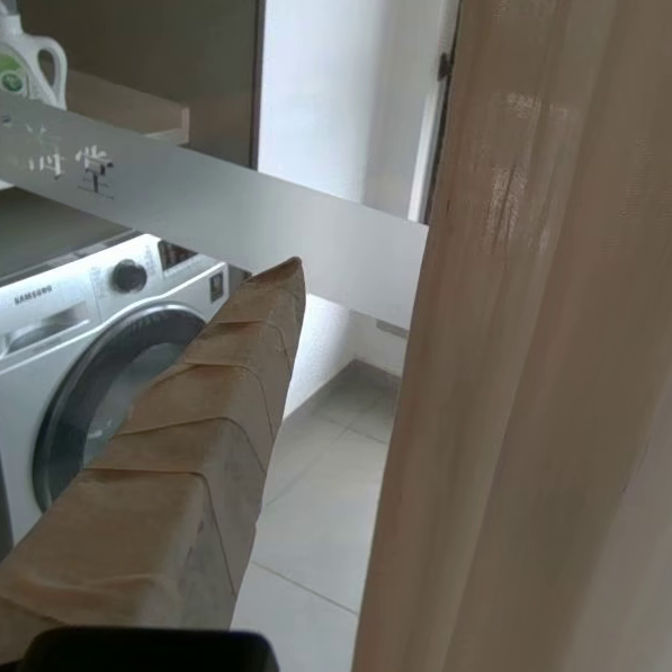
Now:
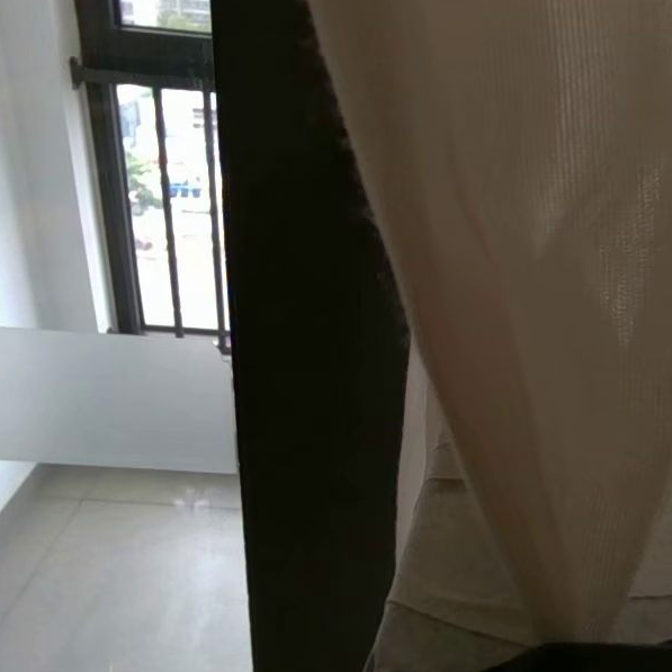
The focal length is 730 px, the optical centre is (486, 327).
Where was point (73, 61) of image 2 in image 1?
[444, 57]
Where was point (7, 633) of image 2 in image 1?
[270, 512]
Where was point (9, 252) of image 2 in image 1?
[352, 205]
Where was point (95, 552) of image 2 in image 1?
[347, 472]
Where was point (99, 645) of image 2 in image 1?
[334, 550]
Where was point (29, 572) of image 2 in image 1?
[296, 471]
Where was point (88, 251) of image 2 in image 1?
[409, 219]
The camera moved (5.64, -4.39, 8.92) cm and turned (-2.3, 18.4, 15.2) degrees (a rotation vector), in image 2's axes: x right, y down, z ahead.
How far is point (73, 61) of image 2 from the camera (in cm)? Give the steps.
Same point in image 1: (444, 57)
Lens distortion: too large to triangulate
Depth by eye ≈ 172.0 cm
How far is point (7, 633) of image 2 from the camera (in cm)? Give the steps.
Same point in image 1: (270, 512)
Lens distortion: too large to triangulate
Depth by eye ≈ 156.2 cm
